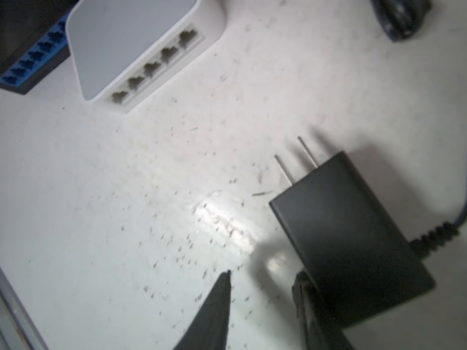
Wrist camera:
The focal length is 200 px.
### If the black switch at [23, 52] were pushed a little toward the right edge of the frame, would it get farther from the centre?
no

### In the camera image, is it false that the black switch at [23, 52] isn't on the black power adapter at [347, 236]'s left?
yes

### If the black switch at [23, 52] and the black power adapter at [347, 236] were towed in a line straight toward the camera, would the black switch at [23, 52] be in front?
no

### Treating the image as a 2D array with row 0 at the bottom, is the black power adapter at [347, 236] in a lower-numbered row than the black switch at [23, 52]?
yes

